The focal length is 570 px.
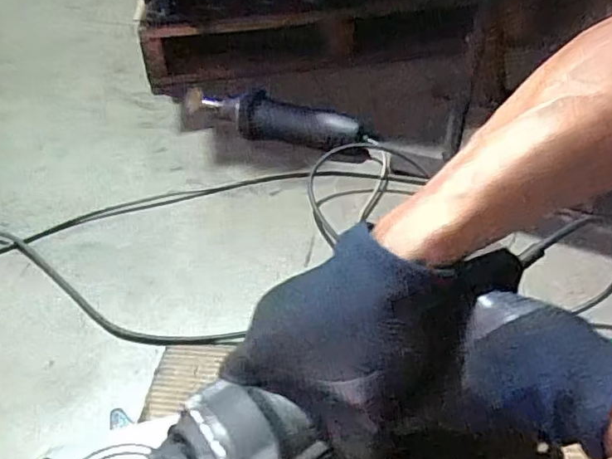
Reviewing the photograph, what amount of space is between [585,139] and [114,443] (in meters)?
0.348

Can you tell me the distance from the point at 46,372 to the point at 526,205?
50.3 cm

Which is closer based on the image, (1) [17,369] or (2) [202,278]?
(1) [17,369]

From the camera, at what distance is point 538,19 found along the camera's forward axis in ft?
2.321

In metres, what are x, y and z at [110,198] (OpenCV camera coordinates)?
(-0.275, -0.044, 0.802)

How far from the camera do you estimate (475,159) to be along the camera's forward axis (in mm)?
313

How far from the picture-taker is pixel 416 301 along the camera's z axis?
289 mm

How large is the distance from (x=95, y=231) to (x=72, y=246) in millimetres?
36

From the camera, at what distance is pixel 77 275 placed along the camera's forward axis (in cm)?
69.5

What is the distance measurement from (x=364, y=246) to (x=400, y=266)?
2.8cm

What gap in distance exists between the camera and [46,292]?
2.216 ft

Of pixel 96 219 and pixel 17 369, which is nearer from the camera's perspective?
pixel 17 369

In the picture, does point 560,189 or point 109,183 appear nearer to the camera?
point 560,189

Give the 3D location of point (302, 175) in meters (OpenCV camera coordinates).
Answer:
(-0.006, -0.079, 0.821)

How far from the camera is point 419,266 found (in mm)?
285

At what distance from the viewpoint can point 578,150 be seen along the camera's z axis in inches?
11.94

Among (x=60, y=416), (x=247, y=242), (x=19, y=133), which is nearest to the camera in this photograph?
(x=60, y=416)

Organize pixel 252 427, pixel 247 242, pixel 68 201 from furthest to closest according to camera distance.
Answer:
pixel 68 201 → pixel 247 242 → pixel 252 427

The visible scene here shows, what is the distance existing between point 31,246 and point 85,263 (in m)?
0.086

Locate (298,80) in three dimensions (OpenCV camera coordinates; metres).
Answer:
(-0.015, -0.280, 1.063)

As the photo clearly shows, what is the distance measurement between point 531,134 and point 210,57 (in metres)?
0.838

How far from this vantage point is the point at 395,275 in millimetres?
281

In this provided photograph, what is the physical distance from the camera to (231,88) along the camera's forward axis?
108.1 centimetres
